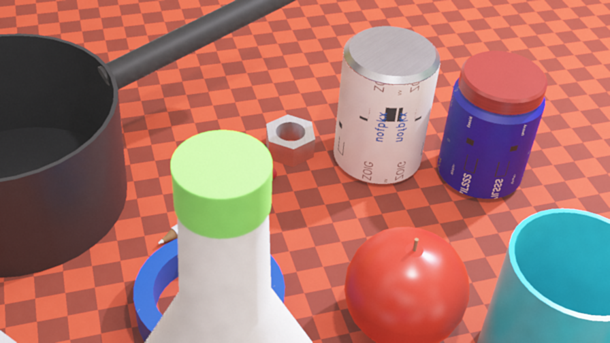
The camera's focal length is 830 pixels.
Measured from the camera, the can seen at (384,103) is 61.6 centimetres away.
Going straight from the surface at (542,332) to the can seen at (384,103) covers 21.3 centimetres.
The nut seen at (293,133) and the jar seen at (491,124) sit about 17.6 centimetres from each other.
The photo places the nut seen at (293,133) at a depth of 70.8 centimetres.
In terms of distance to the camera, between the surface at (542,332) and the jar seen at (491,124) the larger belongs to the jar seen at (491,124).
